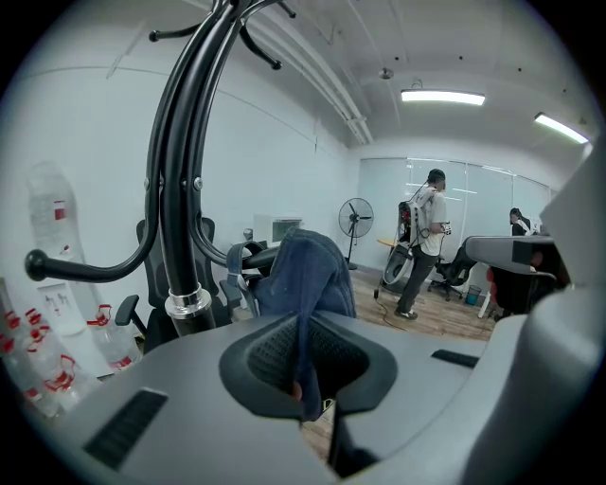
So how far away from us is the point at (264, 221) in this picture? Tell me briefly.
The depth is 1.20 meters.
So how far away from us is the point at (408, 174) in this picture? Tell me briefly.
The depth is 2.62 meters.
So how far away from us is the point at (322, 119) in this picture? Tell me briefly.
The depth is 2.21 meters.
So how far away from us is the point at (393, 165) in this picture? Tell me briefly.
The depth is 2.77 meters.
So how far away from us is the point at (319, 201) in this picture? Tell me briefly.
The depth is 2.55 meters.
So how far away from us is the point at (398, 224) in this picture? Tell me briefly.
The depth is 1.55 meters.
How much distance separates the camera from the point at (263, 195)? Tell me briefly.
Approximately 1.61 meters.
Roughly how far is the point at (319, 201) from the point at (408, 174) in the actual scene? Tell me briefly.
Roughly 2.20 meters.
